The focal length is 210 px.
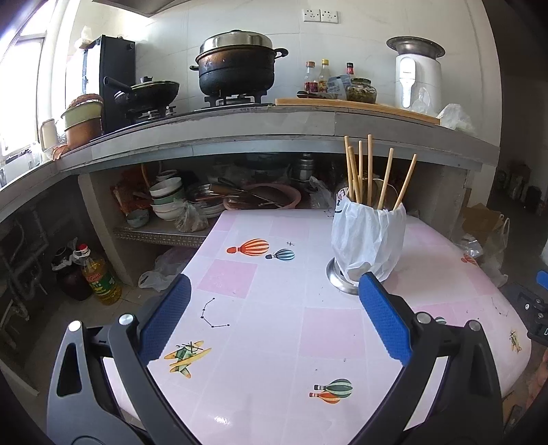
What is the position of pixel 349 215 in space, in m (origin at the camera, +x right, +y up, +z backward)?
(0.107, 0.003, -0.293)

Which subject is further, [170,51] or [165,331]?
[170,51]

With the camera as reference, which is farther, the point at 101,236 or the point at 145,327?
the point at 101,236

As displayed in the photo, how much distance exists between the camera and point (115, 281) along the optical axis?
861 millimetres

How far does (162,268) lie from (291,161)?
87.8 centimetres

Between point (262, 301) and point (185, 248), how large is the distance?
90.9cm

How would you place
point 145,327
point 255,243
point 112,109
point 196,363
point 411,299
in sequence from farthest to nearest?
point 112,109
point 255,243
point 411,299
point 196,363
point 145,327

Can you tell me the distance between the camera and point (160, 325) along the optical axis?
0.07 meters

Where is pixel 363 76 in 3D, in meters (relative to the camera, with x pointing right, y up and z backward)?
(0.429, 0.687, -0.787)

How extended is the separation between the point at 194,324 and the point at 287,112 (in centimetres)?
45.7

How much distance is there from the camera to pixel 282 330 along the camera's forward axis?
0.29 m

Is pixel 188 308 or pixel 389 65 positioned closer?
pixel 188 308

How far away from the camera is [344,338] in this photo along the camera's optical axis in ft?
0.88

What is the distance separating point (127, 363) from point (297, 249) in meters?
0.43

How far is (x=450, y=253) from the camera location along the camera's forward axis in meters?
0.40

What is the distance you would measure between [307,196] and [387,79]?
747 millimetres

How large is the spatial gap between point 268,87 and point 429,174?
0.64m

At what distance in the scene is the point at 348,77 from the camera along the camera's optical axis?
702mm

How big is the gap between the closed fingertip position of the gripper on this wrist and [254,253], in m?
0.34

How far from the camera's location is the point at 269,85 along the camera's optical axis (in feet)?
2.09

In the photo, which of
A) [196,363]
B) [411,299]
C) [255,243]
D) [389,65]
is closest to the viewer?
[196,363]

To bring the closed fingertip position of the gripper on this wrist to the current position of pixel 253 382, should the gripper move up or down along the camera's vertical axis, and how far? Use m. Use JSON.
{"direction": "down", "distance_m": 0.176}

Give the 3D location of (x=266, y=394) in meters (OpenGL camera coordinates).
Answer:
(-0.011, -0.219, -0.192)

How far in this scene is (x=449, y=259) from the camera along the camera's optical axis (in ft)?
1.27

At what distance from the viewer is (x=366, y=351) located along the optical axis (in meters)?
0.24

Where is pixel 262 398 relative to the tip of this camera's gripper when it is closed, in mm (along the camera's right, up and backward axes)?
(-15, -187, -56)

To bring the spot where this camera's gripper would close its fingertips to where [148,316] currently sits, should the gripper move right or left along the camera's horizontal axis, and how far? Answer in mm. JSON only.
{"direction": "left", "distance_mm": 53}
